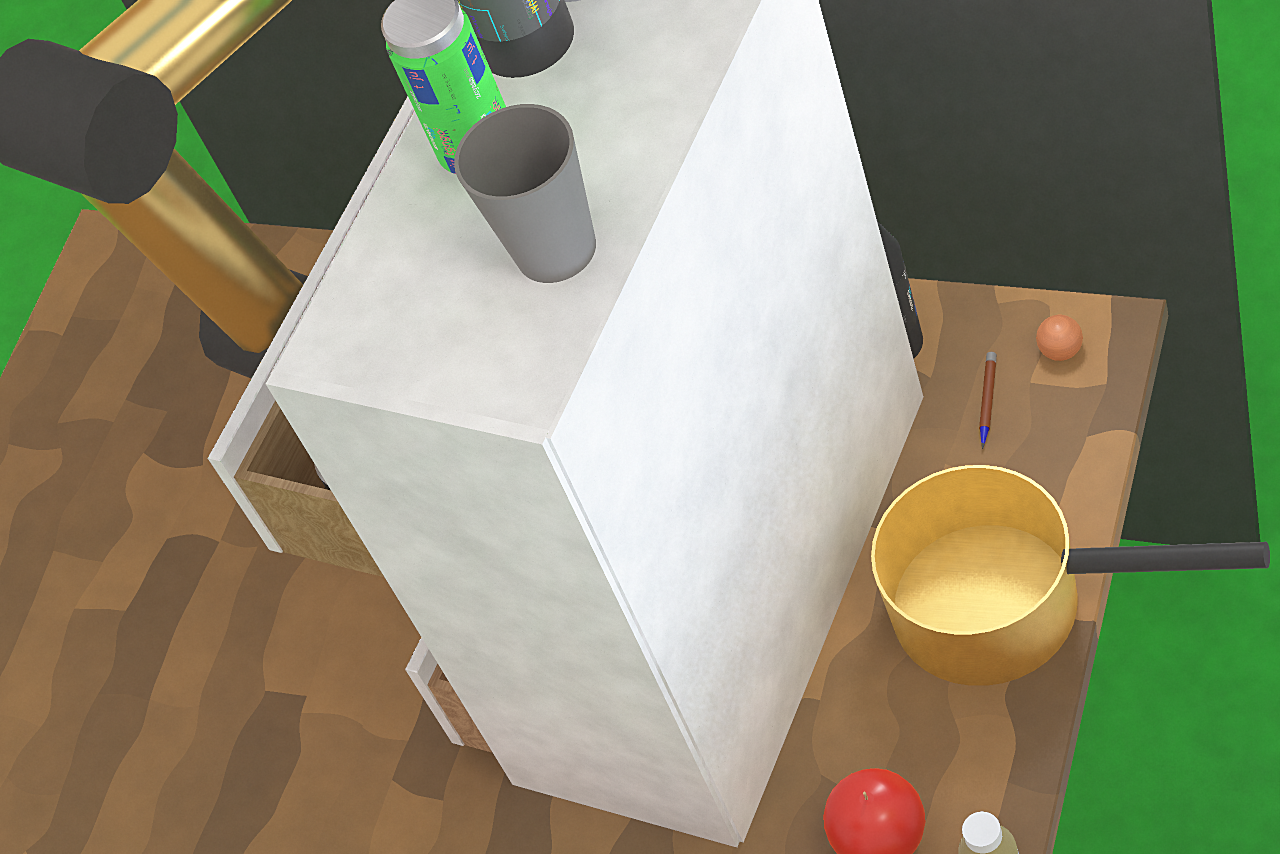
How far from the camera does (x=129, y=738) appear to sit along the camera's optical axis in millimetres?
2444

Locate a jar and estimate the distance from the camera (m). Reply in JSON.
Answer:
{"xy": [440, 70], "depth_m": 1.787}

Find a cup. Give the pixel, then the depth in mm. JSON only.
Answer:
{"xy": [518, 165], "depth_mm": 1797}

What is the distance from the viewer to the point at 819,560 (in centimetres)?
226.8

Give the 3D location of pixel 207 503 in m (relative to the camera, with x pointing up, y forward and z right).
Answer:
(-0.076, 2.580, -0.429)

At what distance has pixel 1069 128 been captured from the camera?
2.64m

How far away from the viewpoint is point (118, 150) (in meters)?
2.10

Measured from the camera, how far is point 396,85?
9.506 ft

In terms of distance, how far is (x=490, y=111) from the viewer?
6.038ft

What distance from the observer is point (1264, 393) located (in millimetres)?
3350

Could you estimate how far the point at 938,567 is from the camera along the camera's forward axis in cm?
233.3

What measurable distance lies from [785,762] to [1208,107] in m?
0.80

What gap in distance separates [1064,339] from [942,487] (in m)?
0.21

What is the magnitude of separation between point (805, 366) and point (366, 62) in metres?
0.92

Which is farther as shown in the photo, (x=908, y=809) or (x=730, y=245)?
(x=908, y=809)

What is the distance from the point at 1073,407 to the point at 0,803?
41.97 inches

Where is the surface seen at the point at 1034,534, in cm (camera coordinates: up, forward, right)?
(-9.6, 232.5, 35.3)

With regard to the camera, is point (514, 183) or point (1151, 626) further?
point (1151, 626)

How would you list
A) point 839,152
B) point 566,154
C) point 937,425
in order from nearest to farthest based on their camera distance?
point 566,154, point 839,152, point 937,425
